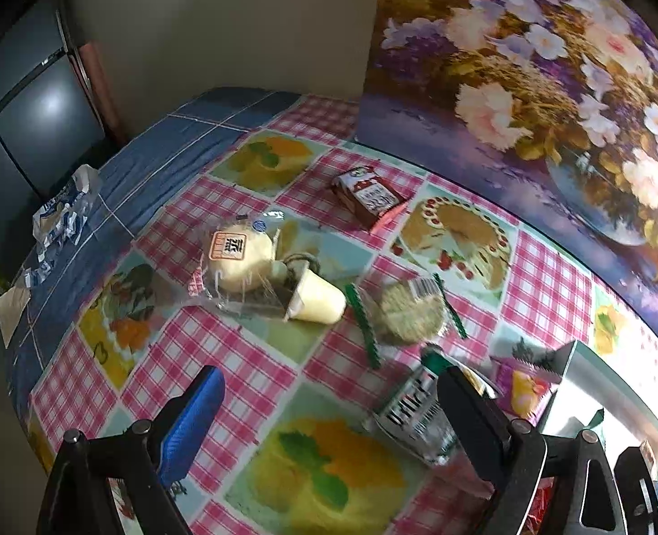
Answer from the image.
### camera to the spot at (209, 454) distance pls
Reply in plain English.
The camera is 0.158 m from the spot at (209, 454).

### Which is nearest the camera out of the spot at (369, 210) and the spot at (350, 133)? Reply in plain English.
The spot at (369, 210).

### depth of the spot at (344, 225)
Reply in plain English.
Approximately 0.262 m.

